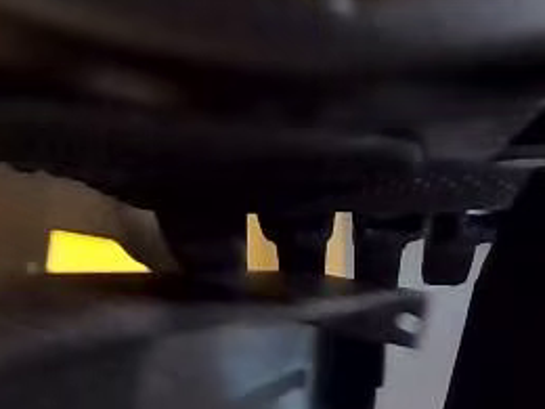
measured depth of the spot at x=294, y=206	86mm
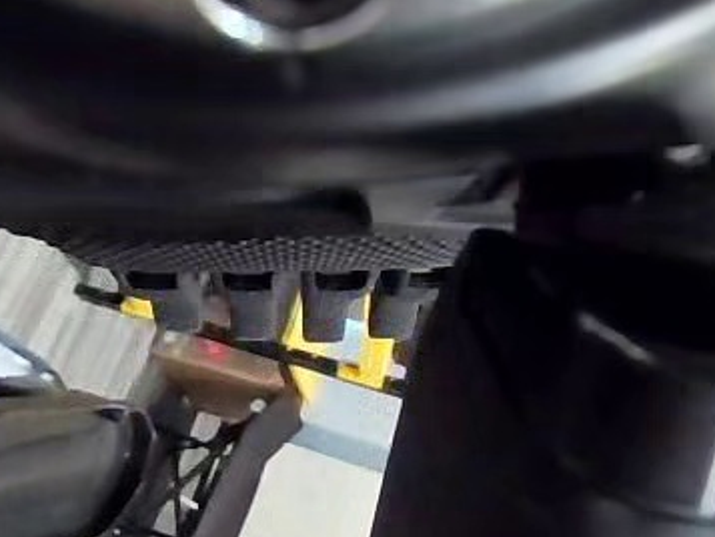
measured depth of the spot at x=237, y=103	49mm
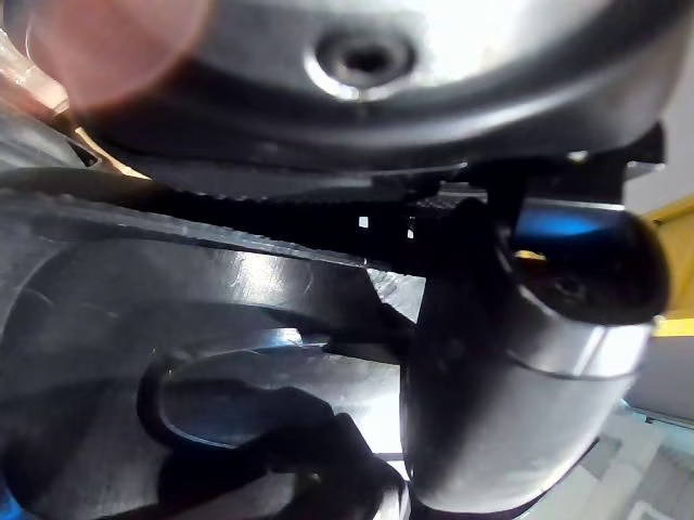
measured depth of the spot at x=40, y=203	74mm
